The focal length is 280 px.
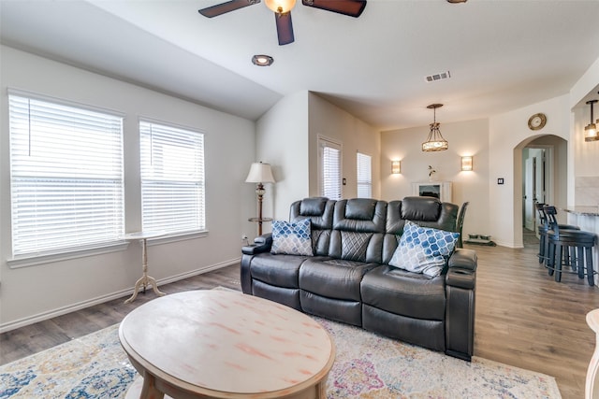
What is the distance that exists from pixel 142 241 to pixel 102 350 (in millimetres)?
1414

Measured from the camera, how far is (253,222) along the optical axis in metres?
5.05

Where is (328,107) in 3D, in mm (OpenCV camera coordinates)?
(523, -1627, 4895)

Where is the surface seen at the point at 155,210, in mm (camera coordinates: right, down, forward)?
(-1904, 149, 3656)

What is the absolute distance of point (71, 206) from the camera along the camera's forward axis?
2887 mm

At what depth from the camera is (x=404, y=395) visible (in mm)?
1640

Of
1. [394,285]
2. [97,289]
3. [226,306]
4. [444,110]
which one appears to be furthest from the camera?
[444,110]

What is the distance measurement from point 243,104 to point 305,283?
311cm

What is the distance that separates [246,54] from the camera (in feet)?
10.6

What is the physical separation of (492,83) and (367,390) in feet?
14.5

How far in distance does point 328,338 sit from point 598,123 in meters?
5.04

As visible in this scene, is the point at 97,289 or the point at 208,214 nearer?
the point at 97,289

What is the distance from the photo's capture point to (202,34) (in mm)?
2826

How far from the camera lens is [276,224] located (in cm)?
329

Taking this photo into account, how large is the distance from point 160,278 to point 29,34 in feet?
9.33

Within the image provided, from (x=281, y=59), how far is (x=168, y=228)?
8.80 ft

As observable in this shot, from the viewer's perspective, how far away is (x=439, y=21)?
8.53 ft

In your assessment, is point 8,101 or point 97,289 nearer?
point 8,101

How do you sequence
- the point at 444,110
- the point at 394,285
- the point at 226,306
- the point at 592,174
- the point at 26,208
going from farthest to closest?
the point at 444,110
the point at 592,174
the point at 26,208
the point at 394,285
the point at 226,306

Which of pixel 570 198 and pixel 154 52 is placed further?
pixel 570 198

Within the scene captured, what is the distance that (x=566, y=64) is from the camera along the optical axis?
3.48 metres

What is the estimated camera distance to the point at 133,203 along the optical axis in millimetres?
3379

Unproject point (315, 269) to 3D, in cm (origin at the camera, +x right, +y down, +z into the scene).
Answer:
(15, 66, 260)
